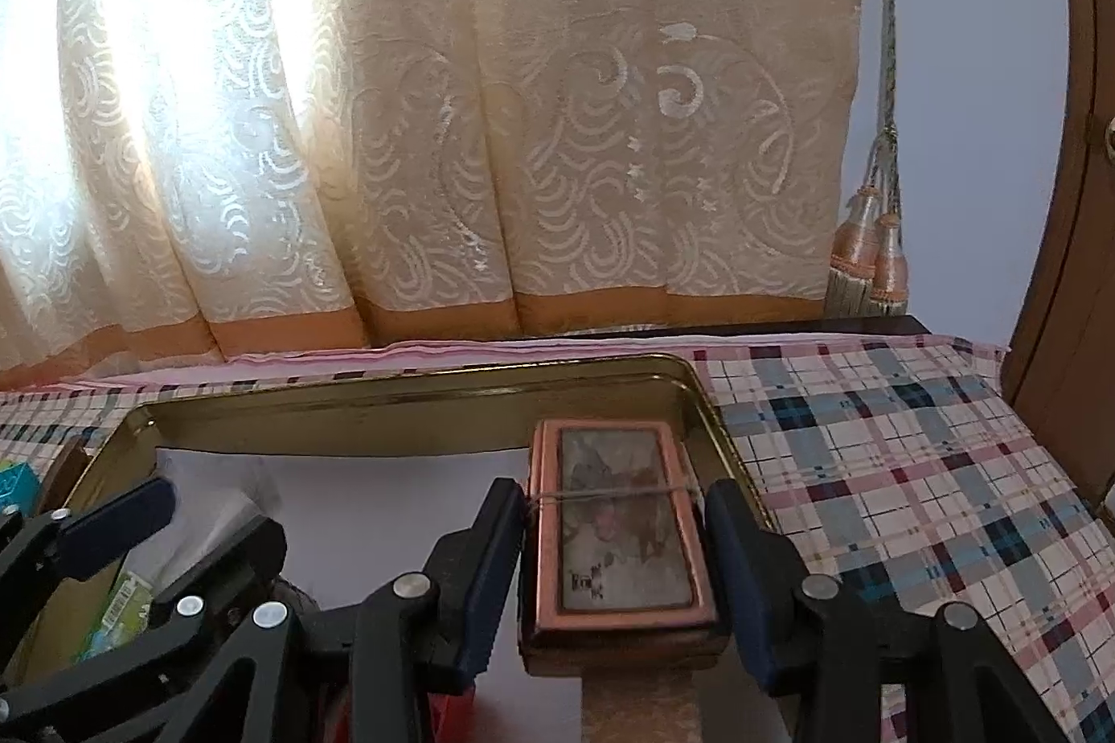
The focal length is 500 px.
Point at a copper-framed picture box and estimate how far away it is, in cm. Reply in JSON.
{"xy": [616, 588], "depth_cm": 9.5}
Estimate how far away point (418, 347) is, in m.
0.292
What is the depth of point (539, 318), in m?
0.306
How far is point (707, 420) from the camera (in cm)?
17.6
